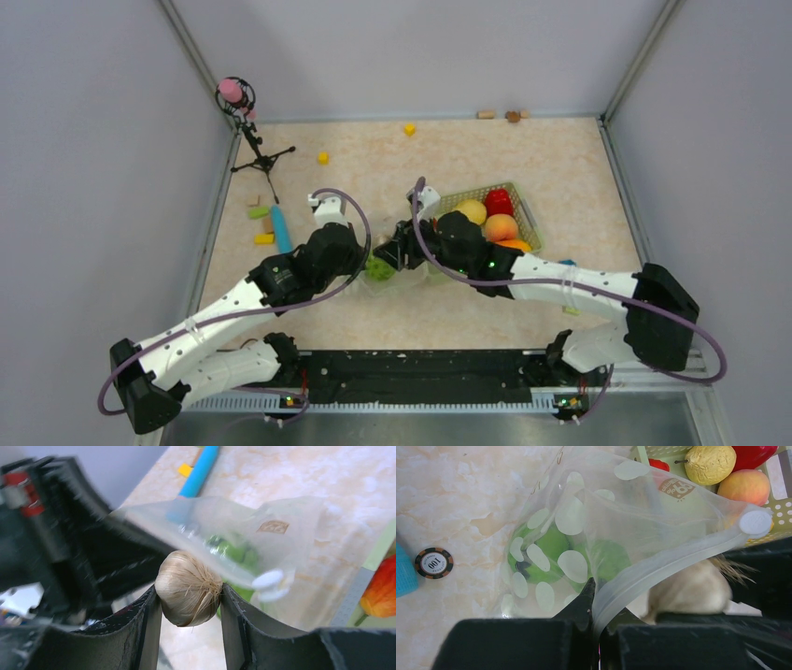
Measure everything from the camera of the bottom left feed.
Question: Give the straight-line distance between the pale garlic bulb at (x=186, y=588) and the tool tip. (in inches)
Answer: 1.1 inches

